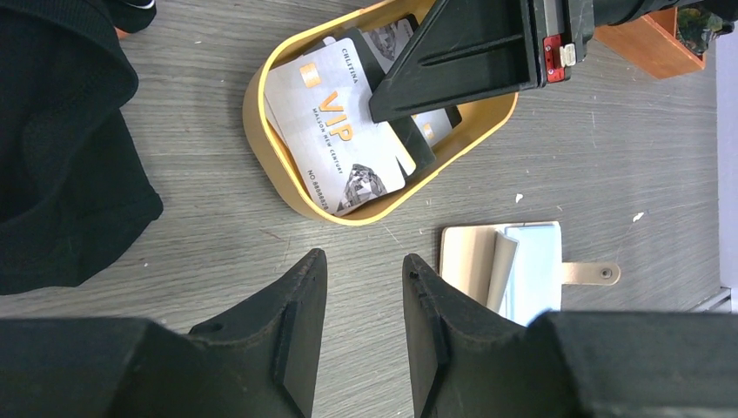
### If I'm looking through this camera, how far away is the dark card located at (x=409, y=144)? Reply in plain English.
The camera sees the dark card located at (x=409, y=144) at a depth of 204 millimetres.

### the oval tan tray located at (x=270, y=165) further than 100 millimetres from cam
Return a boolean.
true

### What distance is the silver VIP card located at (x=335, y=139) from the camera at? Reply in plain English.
The silver VIP card located at (x=335, y=139) appears at a camera distance of 195 millimetres.

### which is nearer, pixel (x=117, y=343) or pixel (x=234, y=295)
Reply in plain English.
Comparing pixel (x=117, y=343) with pixel (x=234, y=295), the nearer to the camera is pixel (x=117, y=343).

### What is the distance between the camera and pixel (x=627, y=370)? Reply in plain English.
From the lens, pixel (x=627, y=370) is about 31 millimetres away.

